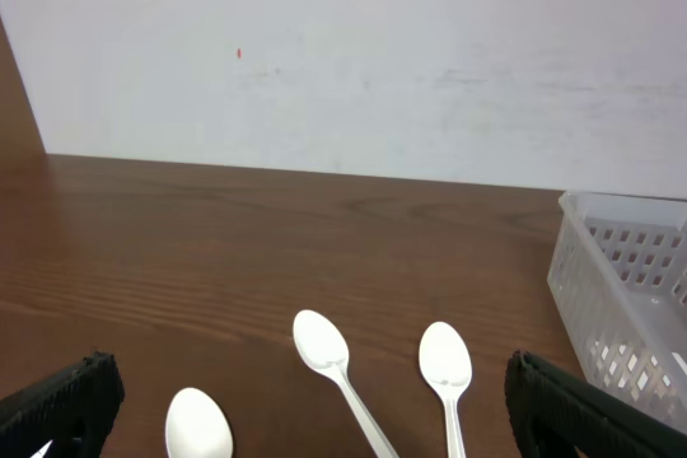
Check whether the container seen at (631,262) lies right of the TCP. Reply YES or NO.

YES.

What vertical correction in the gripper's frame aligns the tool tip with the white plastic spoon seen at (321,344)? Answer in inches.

Move the gripper 6 in down.

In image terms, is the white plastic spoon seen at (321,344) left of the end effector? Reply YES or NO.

NO.

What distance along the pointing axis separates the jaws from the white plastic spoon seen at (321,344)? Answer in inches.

Roughly 7 in ahead of the tips.

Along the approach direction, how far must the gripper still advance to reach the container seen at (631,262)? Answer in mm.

230 mm.

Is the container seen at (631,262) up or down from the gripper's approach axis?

Go down.

